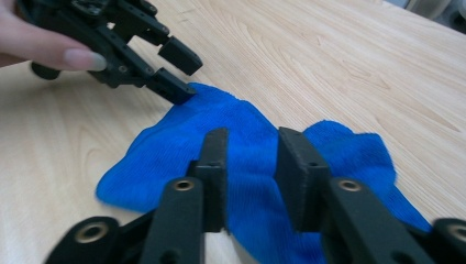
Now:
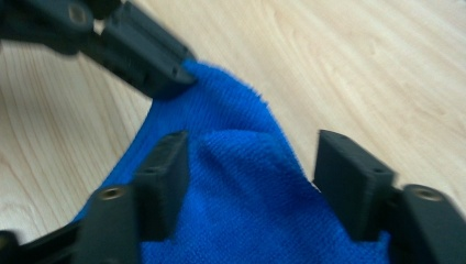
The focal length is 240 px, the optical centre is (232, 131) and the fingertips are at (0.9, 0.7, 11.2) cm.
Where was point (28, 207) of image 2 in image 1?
[103, 150]
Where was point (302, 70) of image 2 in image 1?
[268, 60]
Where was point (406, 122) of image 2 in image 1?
[343, 83]
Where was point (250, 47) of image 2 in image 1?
[231, 51]
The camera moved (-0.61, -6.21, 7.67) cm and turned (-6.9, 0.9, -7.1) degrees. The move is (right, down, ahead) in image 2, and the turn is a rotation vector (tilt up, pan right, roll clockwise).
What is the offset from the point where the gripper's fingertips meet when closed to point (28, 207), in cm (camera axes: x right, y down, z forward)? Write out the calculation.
Match in image 1: (103, 150)
Lens distortion: small
Corrected for the turn = (103, 150) rotated by (6.9, -0.9, 7.1) degrees = (98, 105)
Parallax in y = 105 - 207 = -102 px
Pixels from centre = 105 - 131 = -26 px
Depth = (focal length × move down - pixels from centre × move ahead) / parallax = (240 × (-6.21) - (-26) × 7.67) / (-102) = (-1490.4 - (-199.42)) / (-102) = -1290.98 / (-102) = 12.7 cm
Right of the camera ≈ -11.0 cm
Down from the camera ≈ 4.0 cm
Offset = (right, down, depth) - fingertips = (-11.0, 4.0, 12.7) - (0.9, 0.7, 11.2) = (-11.9, 3.3, 1.5) cm
If I closed now, would that point be between the fingertips? no
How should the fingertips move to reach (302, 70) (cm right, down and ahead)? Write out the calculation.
Match in image 1: (268, 60)
Lens distortion: small
Corrected for the turn = (268, 60) rotated by (6.9, -0.9, 7.1) degrees = (276, 33)
Parallax in y = 33 - 70 = -37 px
Pixels from centre = 33 - 131 = -98 px
Depth = (focal length × move down - pixels from centre × move ahead) / parallax = (240 × (-6.21) - (-98) × 7.67) / (-37) = (-1490.4 - (-751.66)) / (-37) = -738.74 / (-37) = 20.0 cm
Right of the camera = (x - centre x) × depth / focal length = (302 - 232) × 20.0 / 240 = 5.8 cm
Down from the camera = (y - centre y) × depth / focal length = (70 - 131) × 20.0 / 240 = -5.1 cm
Offset = (right, down, depth) - fingertips = (5.8, -5.1, 20.0) - (0.9, 0.7, 11.2) = (4.9, -5.8, 8.8) cm
If I closed now, would that point be between the fingertips? no
